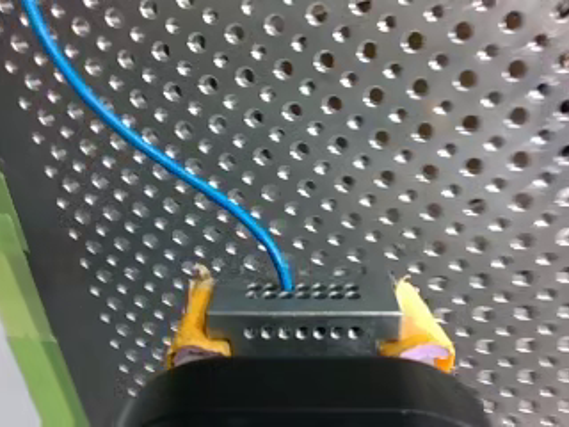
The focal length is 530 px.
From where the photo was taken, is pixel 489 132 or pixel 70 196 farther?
pixel 70 196

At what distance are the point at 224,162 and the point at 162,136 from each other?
0.04 meters

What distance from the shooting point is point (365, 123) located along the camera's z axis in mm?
256

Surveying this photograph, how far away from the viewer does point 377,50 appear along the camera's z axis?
243 millimetres

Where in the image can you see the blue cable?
[155, 155]

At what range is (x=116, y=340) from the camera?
1.167 feet

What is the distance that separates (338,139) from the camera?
269 mm

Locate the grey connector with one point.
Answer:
(303, 324)

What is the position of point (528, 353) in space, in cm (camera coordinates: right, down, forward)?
(12.9, 7.4, 27.9)

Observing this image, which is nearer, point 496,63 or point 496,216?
point 496,63

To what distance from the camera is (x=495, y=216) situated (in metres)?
0.26

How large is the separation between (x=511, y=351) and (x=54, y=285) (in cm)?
28.0

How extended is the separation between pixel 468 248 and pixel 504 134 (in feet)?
0.19

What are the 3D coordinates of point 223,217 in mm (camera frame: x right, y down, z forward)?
(-34, 3, 299)

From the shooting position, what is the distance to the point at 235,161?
0.29 meters

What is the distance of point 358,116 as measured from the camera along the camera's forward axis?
0.26m

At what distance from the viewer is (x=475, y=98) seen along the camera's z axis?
0.24m

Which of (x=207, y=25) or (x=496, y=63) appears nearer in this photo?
(x=496, y=63)

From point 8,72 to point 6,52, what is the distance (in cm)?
1.0
